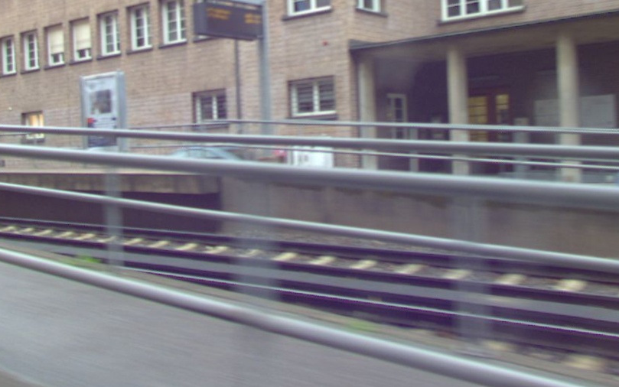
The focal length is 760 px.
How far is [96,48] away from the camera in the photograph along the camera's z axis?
1094 inches

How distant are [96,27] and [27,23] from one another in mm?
4562

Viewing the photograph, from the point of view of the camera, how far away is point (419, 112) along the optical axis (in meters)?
24.6

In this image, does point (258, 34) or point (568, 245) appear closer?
point (568, 245)

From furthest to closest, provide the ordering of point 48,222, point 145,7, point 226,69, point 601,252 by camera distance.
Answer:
1. point 145,7
2. point 226,69
3. point 48,222
4. point 601,252

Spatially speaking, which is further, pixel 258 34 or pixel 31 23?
pixel 31 23

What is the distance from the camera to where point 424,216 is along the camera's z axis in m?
11.1

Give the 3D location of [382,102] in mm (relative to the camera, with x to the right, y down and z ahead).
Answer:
(2122, -2625, 22755)

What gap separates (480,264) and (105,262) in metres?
4.71

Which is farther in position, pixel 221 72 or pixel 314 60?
pixel 221 72

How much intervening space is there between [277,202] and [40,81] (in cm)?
2070

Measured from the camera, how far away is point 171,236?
41.2 feet

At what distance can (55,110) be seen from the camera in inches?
1161

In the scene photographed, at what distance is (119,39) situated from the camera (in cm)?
2692

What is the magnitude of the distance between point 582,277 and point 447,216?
2448mm

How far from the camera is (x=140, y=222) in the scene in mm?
15003

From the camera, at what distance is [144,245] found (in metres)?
12.7

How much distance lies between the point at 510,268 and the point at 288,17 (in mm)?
15032

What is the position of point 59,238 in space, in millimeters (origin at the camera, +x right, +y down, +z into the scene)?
(-4685, 821, 13968)

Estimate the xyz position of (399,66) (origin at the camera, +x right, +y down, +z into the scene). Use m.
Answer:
(2.68, -3.79, 23.49)

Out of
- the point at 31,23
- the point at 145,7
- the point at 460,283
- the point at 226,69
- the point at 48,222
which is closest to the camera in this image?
the point at 460,283

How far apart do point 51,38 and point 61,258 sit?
854 inches

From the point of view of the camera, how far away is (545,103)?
75.3 feet
